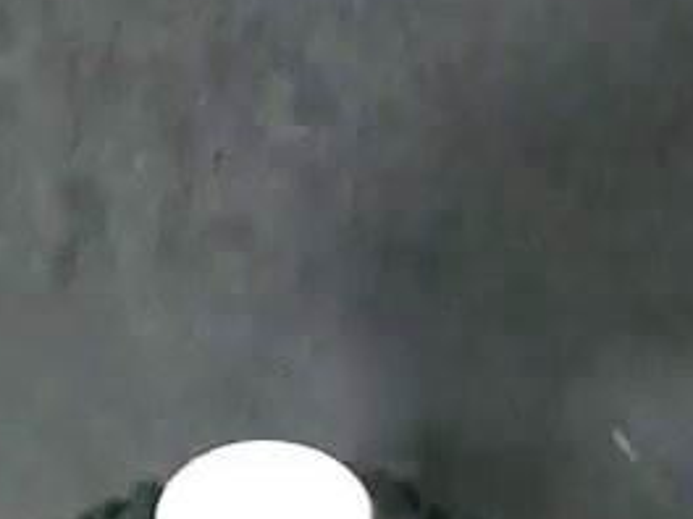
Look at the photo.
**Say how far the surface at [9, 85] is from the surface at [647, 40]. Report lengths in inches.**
2.5 inches

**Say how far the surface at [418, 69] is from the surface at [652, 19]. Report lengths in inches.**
0.9 inches

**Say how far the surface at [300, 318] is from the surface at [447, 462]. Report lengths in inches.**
1.0 inches

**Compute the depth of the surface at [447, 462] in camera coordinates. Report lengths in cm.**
14.2 centimetres

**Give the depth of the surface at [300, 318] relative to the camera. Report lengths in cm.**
13.4 centimetres

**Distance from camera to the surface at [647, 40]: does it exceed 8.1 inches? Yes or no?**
no

